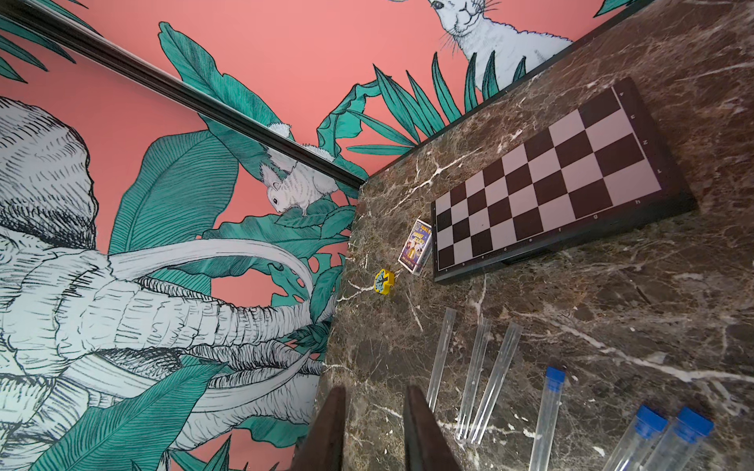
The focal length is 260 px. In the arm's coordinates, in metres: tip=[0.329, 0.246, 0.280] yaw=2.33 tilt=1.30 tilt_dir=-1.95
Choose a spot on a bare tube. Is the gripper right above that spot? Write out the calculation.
Bare tube: pixel (514, 331)
Where the gripper would land: (638, 419)
Error right in the image ≈ -0.080 m
Error up in the image ≈ 0.086 m
Image right, in the arm's axes = (cos(yaw), sin(yaw)) = (cos(2.33), sin(2.33)) = (-0.688, 0.725)
Image up, in the arm's axes = (-sin(yaw), cos(yaw)) = (-0.725, -0.688)
Move = error right * image right + error up * image up = -0.080 * (-0.688, 0.725) + 0.086 * (-0.725, -0.688) = (-0.007, -0.117) m
Goal = tip + move = (0.329, 0.246) + (-0.007, -0.117) = (0.322, 0.129) m
Length of the move = sqrt((-0.007)^2 + (-0.117)^2) = 0.117 m
Lined up (within 0.02 m)? 0.117 >= 0.02, so no
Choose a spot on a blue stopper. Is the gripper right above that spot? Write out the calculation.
Blue stopper: pixel (650, 424)
Where the gripper would land: (638, 419)
Error right in the image ≈ 0.006 m
Error up in the image ≈ -0.004 m
Image right, in the arm's axes = (cos(yaw), sin(yaw)) = (cos(2.33), sin(2.33)) = (-0.688, 0.725)
Image up, in the arm's axes = (-sin(yaw), cos(yaw)) = (-0.725, -0.688)
Move = error right * image right + error up * image up = 0.006 * (-0.688, 0.725) + (-0.004) * (-0.725, -0.688) = (-0.001, 0.007) m
Goal = tip + move = (0.329, 0.246) + (-0.001, 0.007) = (0.328, 0.253) m
Length of the move = sqrt((-0.001)^2 + 0.007^2) = 0.007 m
Lined up (within 0.02 m)? 0.007 < 0.02, so yes
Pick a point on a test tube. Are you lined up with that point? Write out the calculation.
Test tube: pixel (556, 376)
Where the gripper would land: (638, 419)
Error right in the image ≈ -0.051 m
Error up in the image ≈ 0.035 m
Image right, in the arm's axes = (cos(yaw), sin(yaw)) = (cos(2.33), sin(2.33)) = (-0.688, 0.725)
Image up, in the arm's axes = (-sin(yaw), cos(yaw)) = (-0.725, -0.688)
Move = error right * image right + error up * image up = -0.051 * (-0.688, 0.725) + 0.035 * (-0.725, -0.688) = (0.010, -0.061) m
Goal = tip + move = (0.329, 0.246) + (0.010, -0.061) = (0.339, 0.185) m
Length of the move = sqrt(0.010^2 + (-0.061)^2) = 0.062 m
Lined up (within 0.02 m)? 0.062 >= 0.02, so no
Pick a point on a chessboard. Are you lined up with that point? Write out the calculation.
Chessboard: pixel (590, 180)
Where the gripper would land: (638, 419)
Error right in the image ≈ 0.053 m, ignoring height (the point only appears left of the landing spot because of the viewpoint)
Error up in the image ≈ 0.195 m
Image right, in the arm's axes = (cos(yaw), sin(yaw)) = (cos(2.33), sin(2.33)) = (-0.688, 0.725)
Image up, in the arm's axes = (-sin(yaw), cos(yaw)) = (-0.725, -0.688)
Move = error right * image right + error up * image up = 0.053 * (-0.688, 0.725) + 0.195 * (-0.725, -0.688) = (-0.178, -0.096) m
Goal = tip + move = (0.329, 0.246) + (-0.178, -0.096) = (0.151, 0.150) m
Length of the move = sqrt((-0.178)^2 + (-0.096)^2) = 0.202 m
Lined up (within 0.02 m)? 0.202 >= 0.02, so no
